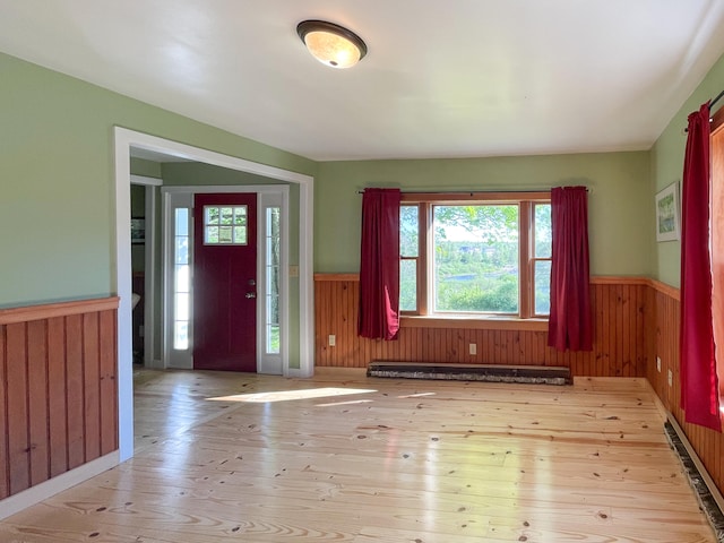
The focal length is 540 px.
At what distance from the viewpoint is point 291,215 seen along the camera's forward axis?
547 cm

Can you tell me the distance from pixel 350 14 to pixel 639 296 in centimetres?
405

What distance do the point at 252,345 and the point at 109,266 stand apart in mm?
2656

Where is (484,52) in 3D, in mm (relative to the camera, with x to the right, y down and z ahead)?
(567, -1012, 2490)

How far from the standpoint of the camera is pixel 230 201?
5.64 metres

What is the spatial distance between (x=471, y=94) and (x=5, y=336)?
109 inches

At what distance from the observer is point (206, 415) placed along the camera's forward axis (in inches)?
165

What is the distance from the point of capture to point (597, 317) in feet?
16.5

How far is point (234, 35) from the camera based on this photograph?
2.31 meters

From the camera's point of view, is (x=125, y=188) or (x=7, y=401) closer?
(x=7, y=401)

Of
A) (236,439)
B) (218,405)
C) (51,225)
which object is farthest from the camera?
(218,405)

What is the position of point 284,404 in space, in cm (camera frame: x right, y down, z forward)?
(-64, 111, 448)

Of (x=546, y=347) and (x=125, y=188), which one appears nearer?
(x=125, y=188)

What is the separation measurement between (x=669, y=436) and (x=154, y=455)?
3.30 m

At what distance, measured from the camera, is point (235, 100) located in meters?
3.28

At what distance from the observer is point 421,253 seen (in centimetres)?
542

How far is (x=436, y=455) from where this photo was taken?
3.33 m

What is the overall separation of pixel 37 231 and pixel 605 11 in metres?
2.75

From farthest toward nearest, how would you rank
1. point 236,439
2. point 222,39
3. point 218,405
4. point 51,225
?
point 218,405
point 236,439
point 51,225
point 222,39

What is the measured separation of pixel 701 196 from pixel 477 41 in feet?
4.10

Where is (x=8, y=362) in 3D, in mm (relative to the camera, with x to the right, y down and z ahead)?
(-1687, 435, 2570)

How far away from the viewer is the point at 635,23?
2145 millimetres

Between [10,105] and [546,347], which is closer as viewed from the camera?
[10,105]
